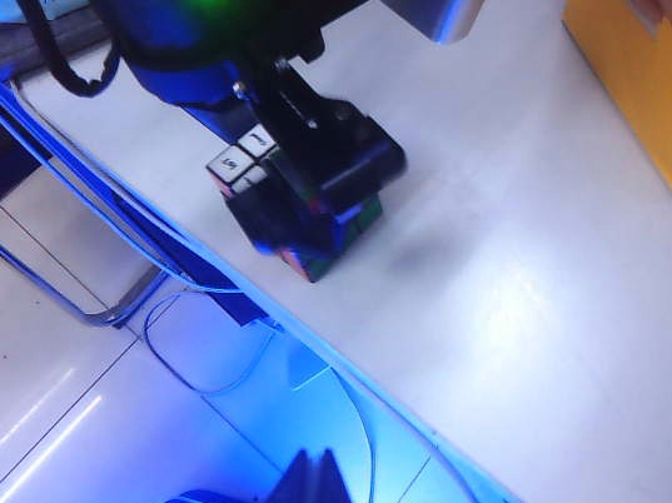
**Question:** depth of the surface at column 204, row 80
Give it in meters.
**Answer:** 0.198 m

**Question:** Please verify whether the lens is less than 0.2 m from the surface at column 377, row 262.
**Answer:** Nope

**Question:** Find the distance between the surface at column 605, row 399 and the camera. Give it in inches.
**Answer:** 9.8 in

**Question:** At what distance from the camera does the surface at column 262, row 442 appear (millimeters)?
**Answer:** 1047 mm

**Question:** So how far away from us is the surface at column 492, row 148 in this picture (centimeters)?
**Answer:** 32.6 cm

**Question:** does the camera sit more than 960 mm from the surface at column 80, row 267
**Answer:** Yep

